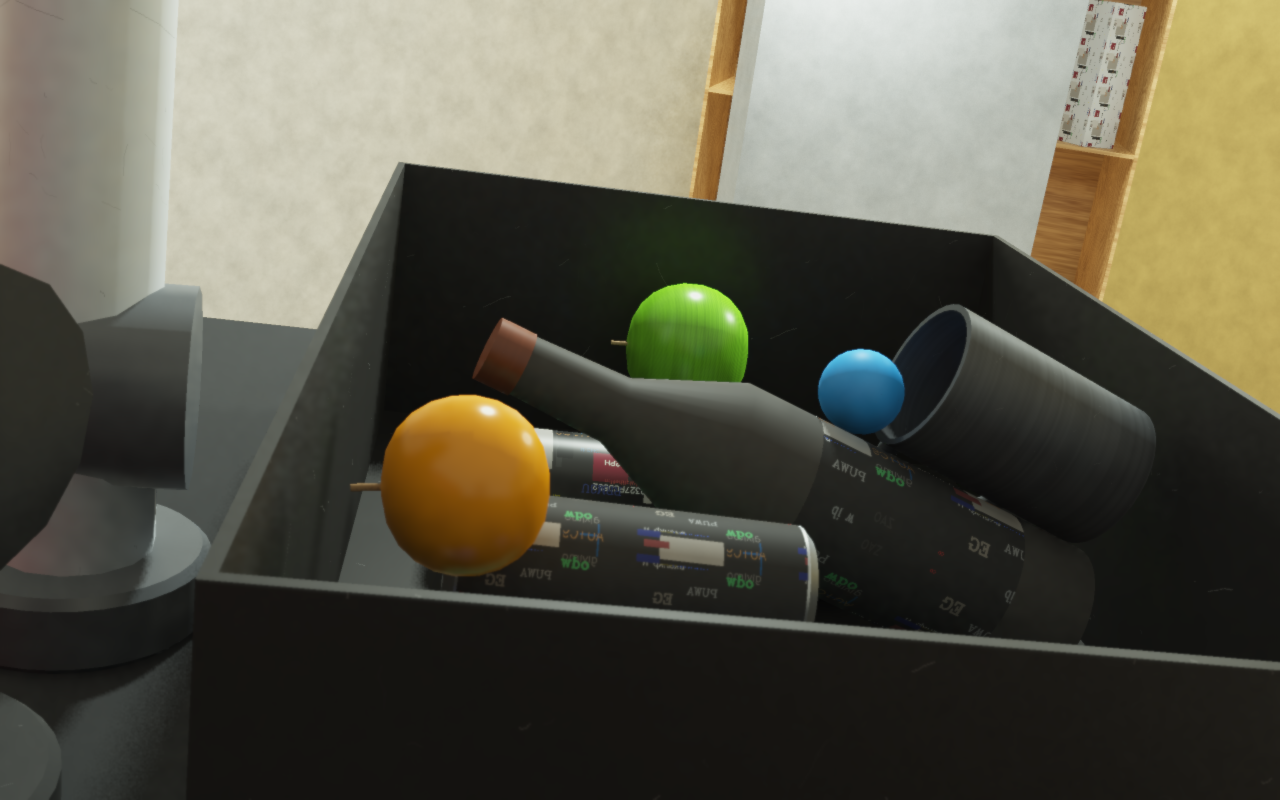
Operator: Find the depth of the ball located at column 861, row 391. Answer in a sentence.
Robot: It's roughly 0.630 meters from the lens.
Operator: How far is the bottle located at column 819, row 483 from me, looking through this camera? Tell me briefly.
Robot: Close to 0.611 meters.
Operator: What is the depth value of the mug located at column 1018, row 427? Answer in a sentence.
Robot: It's about 0.619 meters away.
